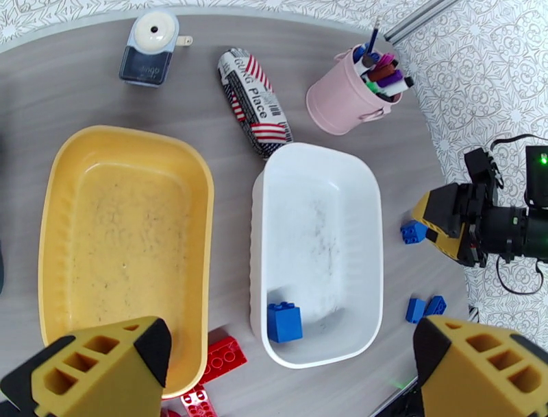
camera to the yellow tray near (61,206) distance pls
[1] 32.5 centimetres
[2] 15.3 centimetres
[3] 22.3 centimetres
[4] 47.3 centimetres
[3] 22.3 centimetres
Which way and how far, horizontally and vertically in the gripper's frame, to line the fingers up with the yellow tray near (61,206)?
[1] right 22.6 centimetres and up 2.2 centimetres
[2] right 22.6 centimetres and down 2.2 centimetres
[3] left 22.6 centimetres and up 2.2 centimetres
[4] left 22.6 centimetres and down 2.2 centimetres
[4] left 22.6 centimetres and down 2.2 centimetres
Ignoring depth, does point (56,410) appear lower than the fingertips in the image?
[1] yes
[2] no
[1] yes
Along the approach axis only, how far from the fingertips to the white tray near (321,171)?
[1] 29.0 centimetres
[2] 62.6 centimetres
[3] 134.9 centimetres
[1] 29.0 centimetres
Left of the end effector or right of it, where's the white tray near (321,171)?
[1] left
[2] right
[2] right
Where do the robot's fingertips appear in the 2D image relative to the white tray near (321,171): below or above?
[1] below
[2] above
[1] below
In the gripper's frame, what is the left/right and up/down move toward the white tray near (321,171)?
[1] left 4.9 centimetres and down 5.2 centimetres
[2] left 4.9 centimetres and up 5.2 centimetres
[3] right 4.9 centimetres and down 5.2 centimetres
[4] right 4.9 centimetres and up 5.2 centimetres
[3] right 4.9 centimetres and down 5.2 centimetres
